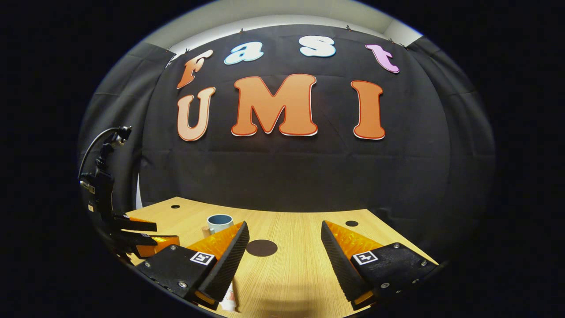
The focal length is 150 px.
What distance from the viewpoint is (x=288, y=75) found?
50.4 centimetres

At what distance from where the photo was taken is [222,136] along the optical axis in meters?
0.60

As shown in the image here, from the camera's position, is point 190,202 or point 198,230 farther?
point 190,202

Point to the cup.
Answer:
(220,222)

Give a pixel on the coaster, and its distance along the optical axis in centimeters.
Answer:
(261, 247), 37.0 centimeters

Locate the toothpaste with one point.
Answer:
(230, 300)

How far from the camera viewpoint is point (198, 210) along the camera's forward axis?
592 millimetres

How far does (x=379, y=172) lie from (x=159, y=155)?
1183 mm

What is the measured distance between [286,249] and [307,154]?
402 mm

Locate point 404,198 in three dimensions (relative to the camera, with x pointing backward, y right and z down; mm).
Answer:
(-550, 652, 152)

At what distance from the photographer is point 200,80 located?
1.886 ft

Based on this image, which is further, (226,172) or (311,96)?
(226,172)

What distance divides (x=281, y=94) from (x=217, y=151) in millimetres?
401

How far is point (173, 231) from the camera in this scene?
37.4 cm

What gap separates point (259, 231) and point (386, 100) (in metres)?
0.83

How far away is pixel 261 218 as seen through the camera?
57.3 centimetres

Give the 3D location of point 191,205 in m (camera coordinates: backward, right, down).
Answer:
(-0.643, -0.472, 0.193)

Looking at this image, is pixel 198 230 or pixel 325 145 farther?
pixel 325 145

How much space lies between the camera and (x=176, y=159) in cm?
67.9

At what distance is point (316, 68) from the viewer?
480 mm
